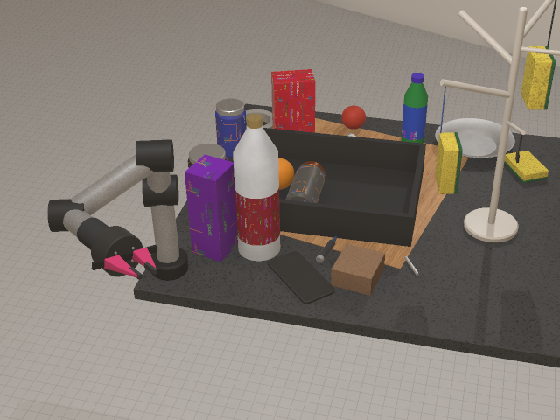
Question: Between the box near [358, 269] and the bottle near [415, 110], which is at greater depth? Answer in a sentence.
Answer: It's the bottle.

Question: Between the jar near [307, 183] and the point at [35, 210], which is at greater depth? Answer in a sentence.
Answer: It's the point at [35, 210].

Question: Between the point at [377, 196] and the point at [146, 141], which is at greater depth? Answer in a sentence.
Answer: It's the point at [377, 196].

